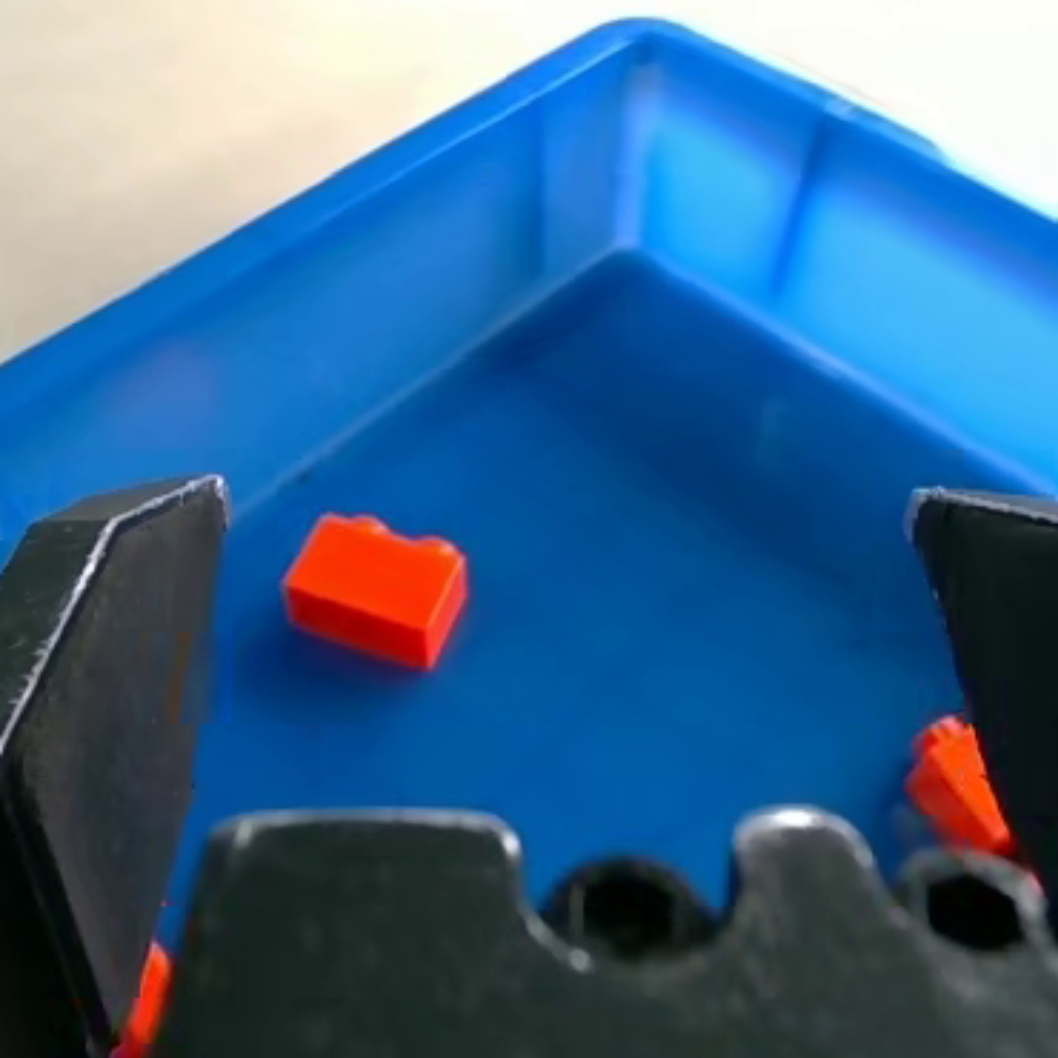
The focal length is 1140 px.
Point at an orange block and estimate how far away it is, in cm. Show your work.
Position in the image: (376, 593)
Opposite edges: (294, 560), (457, 614)
Size in pixels = √((457 − 294)² + (614 − 560)²) = 172 px
Actual size ≈ 3.5 cm
Distance = focal length × actual size / size in pixels = 1140 × 3.5 / 172 = 23.2 cm
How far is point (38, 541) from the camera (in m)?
0.076
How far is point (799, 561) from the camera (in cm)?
25.5
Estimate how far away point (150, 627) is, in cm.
7.9
